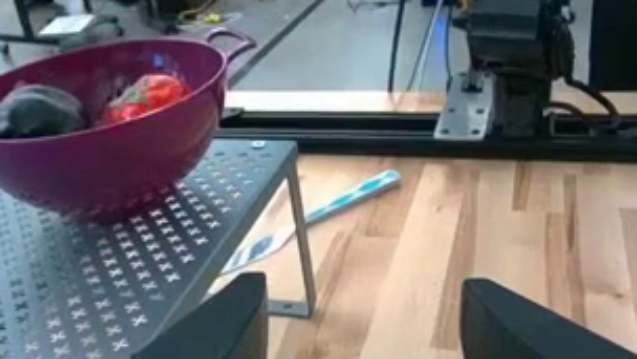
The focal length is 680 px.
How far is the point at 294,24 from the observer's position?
159.36 inches

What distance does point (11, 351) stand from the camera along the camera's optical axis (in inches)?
11.23

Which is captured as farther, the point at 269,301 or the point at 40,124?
the point at 269,301

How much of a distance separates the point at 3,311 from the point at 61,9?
4519 millimetres

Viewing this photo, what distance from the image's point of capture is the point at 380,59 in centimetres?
340.4

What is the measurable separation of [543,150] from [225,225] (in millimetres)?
408

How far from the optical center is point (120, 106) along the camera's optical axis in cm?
37.8

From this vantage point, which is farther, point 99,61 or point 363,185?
point 363,185

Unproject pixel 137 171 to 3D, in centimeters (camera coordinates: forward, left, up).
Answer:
(33.2, 8.9, 0.4)

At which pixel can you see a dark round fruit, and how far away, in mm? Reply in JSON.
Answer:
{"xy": [36, 112], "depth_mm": 352}

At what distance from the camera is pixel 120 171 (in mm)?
326

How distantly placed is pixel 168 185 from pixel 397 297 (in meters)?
0.216

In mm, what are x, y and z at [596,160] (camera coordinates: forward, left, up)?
(651, -264, 18)

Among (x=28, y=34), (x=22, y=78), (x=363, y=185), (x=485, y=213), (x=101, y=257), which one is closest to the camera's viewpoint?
(x=101, y=257)

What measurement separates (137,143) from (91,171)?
0.025 metres

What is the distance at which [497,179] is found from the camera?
644 millimetres

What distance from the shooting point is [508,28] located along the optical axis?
2.006 ft

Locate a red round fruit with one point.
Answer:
[151,99]

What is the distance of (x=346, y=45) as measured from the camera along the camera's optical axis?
3.686 m
